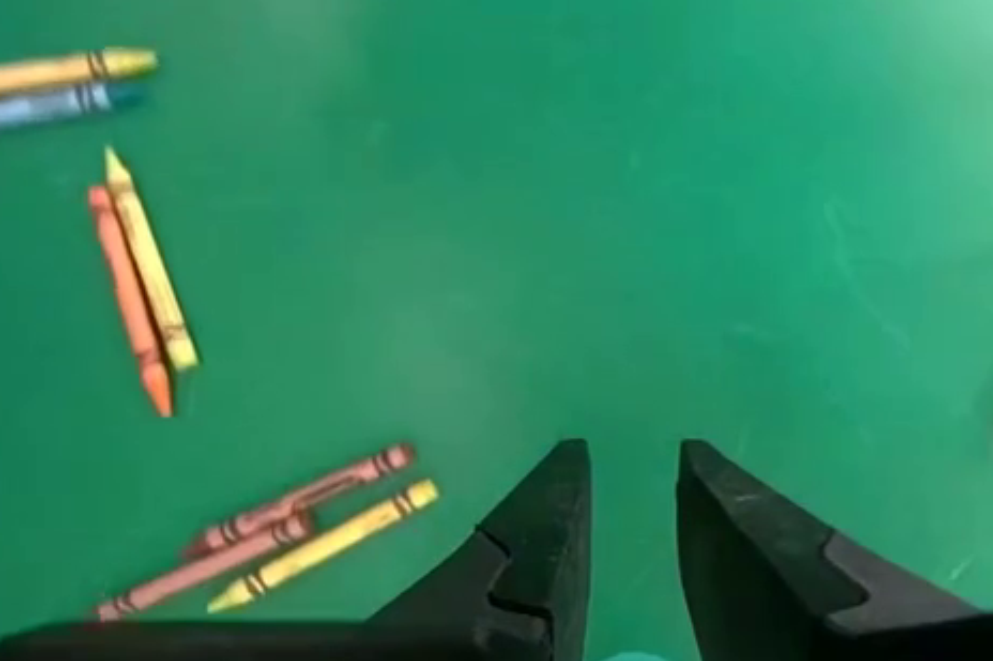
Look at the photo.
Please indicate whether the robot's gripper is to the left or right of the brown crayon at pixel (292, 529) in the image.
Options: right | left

right

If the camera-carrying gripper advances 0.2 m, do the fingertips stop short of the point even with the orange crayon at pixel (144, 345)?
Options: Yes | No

No

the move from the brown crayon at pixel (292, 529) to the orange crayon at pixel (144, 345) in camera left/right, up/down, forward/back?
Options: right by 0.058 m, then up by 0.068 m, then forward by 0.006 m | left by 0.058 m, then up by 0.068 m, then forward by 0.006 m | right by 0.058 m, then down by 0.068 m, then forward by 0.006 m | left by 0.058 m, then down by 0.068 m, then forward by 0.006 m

left by 0.058 m, then up by 0.068 m, then forward by 0.006 m

